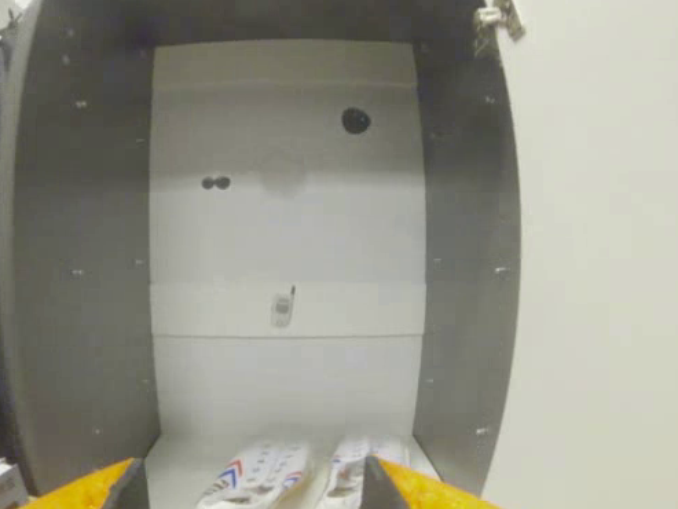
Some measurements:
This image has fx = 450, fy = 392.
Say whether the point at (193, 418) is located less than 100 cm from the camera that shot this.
yep
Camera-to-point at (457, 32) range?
38.0 cm
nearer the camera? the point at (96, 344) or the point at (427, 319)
the point at (96, 344)
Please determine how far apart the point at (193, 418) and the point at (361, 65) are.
57.9 cm
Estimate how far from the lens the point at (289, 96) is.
53.2 cm
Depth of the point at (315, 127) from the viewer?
53.9 cm
